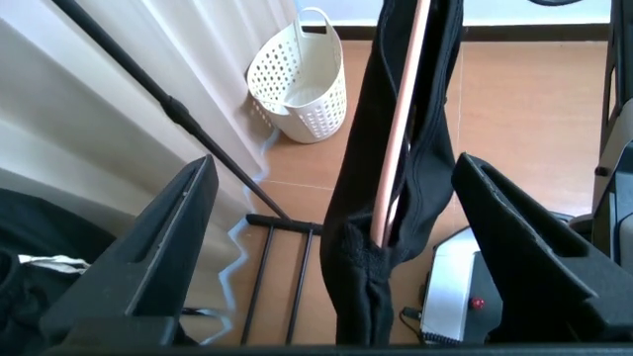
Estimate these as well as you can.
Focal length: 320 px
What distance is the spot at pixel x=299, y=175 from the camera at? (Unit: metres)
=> 1.43
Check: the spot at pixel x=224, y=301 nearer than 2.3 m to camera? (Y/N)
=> Y
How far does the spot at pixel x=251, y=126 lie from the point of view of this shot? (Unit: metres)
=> 1.31
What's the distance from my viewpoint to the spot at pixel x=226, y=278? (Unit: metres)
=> 1.28
